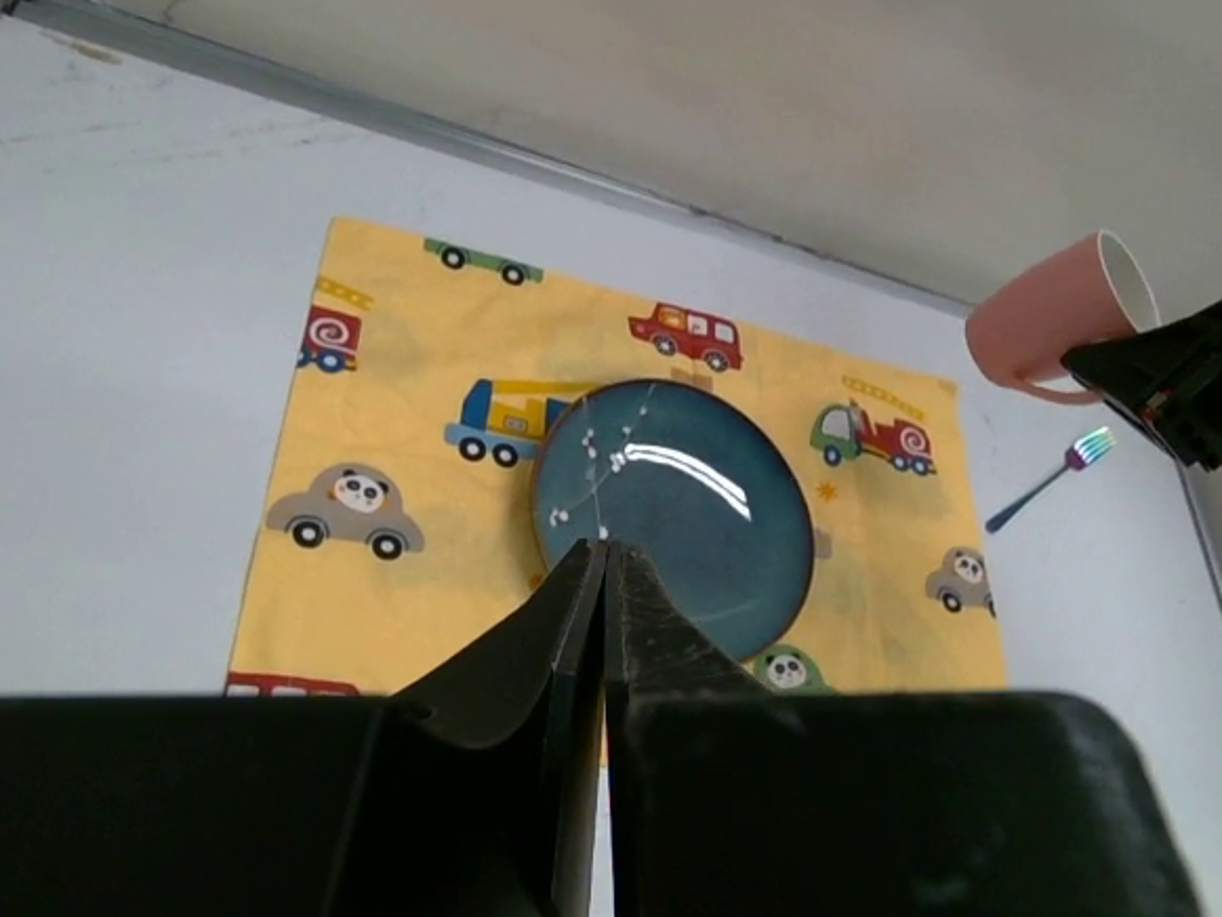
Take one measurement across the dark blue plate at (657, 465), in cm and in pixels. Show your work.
Real size: about 21.0 cm
Edges: (547, 439), (811, 570)
Size in the image = sqrt((811 - 547)^2 + (570 - 439)^2) = 295 px
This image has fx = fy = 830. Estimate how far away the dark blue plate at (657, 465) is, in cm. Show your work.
Distance = focal length * real size / size in the image = 830 * 21.0 / 295 = 59.1 cm
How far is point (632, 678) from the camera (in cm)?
8.4
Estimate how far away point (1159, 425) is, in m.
0.453
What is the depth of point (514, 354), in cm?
59.5
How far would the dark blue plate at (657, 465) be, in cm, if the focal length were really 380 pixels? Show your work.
Distance = focal length * real size / size in the image = 380 * 21.0 / 295 = 27.1 cm
